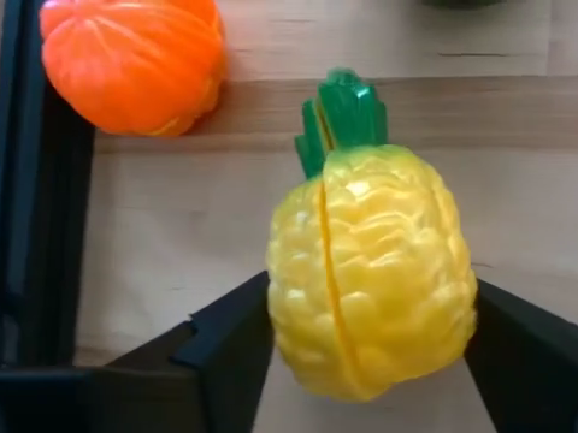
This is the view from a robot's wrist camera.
Looking from the bottom of the picture upward, is the orange fruit seen at column 134, row 60 seen earlier than the yellow toy pineapple?

No.

To spot the orange fruit seen at column 134, row 60 near the end of an edge-to-edge sweep of the photo, should the sweep begin at the left or right edge?

Right.

To make the yellow toy pineapple's bounding box enclose the orange fruit seen at column 134, row 60 as well, do you extend it on the left or right side?

Left.

